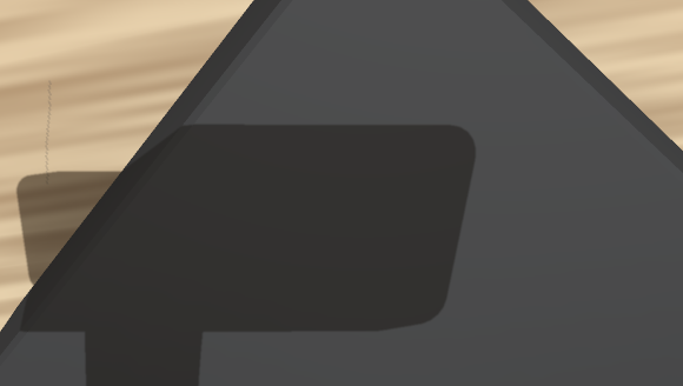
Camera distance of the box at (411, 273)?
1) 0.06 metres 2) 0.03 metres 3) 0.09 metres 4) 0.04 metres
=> 3
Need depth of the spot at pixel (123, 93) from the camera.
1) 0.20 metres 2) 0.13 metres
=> 2
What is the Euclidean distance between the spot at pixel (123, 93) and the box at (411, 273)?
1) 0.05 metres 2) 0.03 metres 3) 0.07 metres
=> 3
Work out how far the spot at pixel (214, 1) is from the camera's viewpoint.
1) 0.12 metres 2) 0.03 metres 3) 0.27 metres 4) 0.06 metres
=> 1
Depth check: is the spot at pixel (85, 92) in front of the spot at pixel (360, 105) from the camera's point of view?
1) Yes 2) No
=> 2
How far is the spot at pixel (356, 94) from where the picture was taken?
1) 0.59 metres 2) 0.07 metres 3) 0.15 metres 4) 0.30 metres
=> 2
